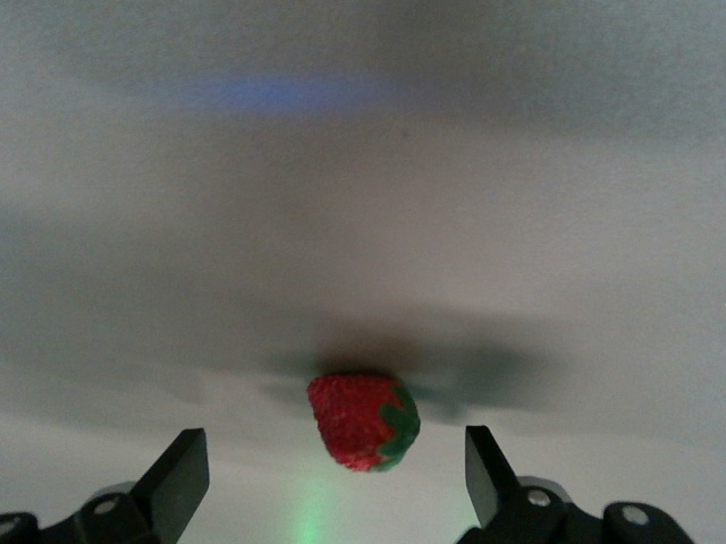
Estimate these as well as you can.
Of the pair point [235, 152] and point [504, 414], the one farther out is point [504, 414].
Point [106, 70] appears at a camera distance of 8.8 cm.
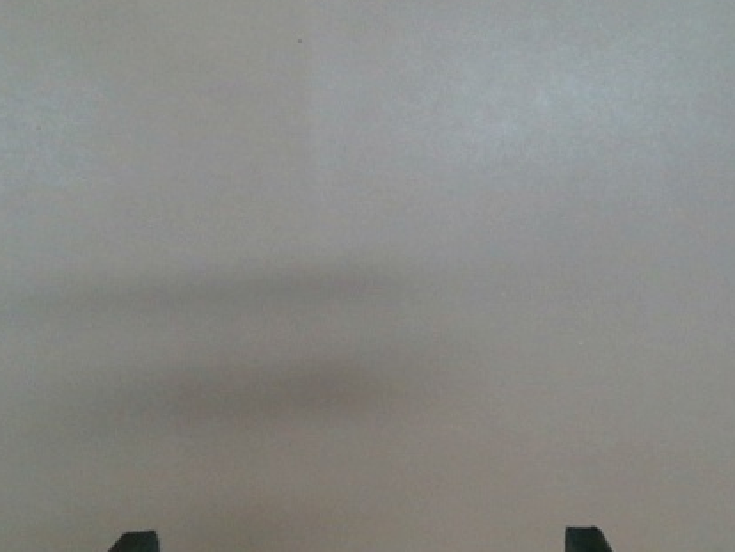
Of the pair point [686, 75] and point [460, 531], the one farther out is point [460, 531].
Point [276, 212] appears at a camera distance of 61.8 cm.
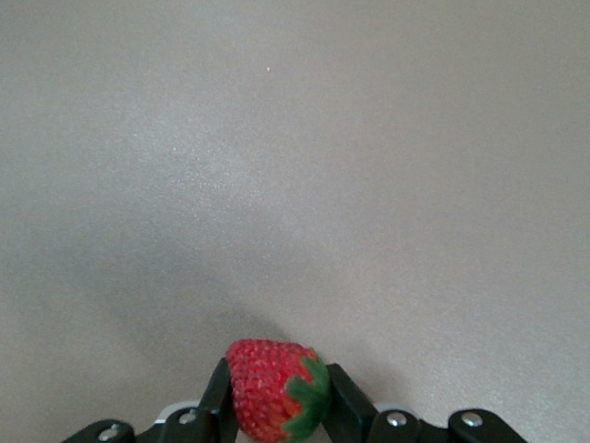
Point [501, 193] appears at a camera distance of 17.3 cm.
